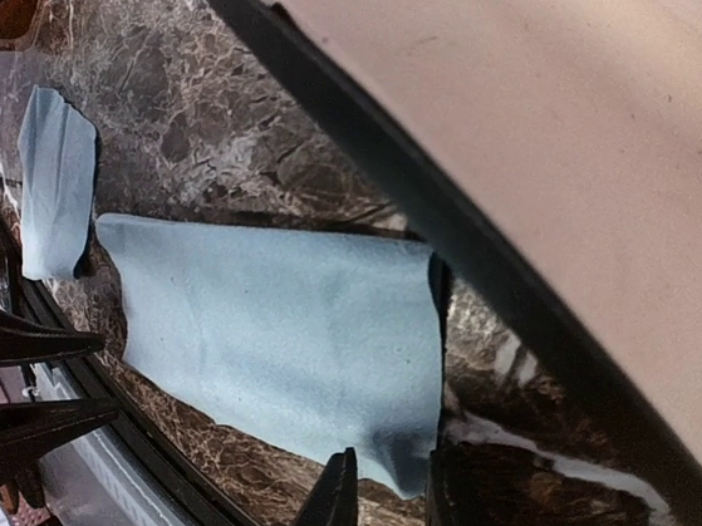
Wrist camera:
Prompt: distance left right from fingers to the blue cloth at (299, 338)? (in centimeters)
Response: 2.5 cm to the left.

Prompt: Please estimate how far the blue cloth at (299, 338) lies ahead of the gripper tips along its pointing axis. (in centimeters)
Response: 2.8 cm.

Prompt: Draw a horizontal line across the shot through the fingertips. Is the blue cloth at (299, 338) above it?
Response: Yes.

